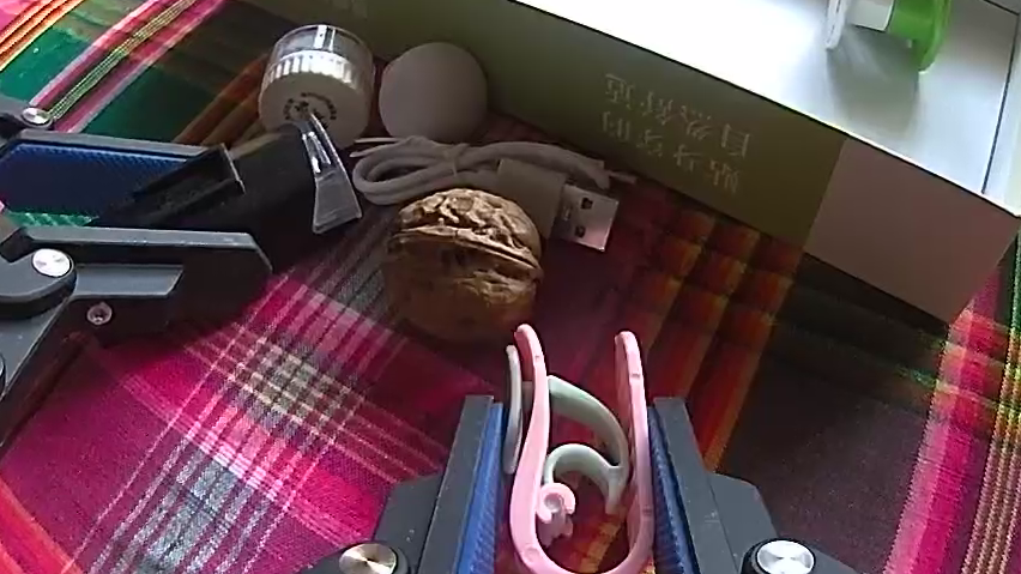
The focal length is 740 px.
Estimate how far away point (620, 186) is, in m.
0.17
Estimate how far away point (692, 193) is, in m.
0.16
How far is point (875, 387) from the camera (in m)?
0.13
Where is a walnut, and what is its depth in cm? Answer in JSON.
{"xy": [460, 255], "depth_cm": 12.9}
